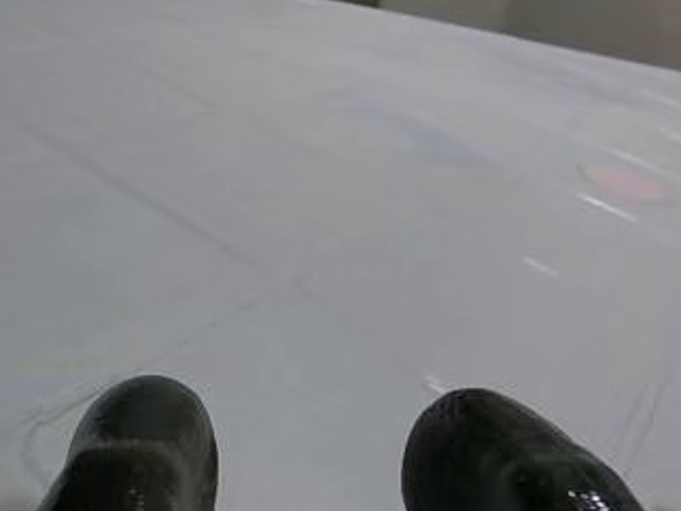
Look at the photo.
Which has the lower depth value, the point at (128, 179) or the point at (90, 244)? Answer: the point at (90, 244)
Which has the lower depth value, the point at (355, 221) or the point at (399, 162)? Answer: the point at (355, 221)
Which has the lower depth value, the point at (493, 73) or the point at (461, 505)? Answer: the point at (461, 505)
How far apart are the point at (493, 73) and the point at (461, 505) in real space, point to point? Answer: 64.0 cm
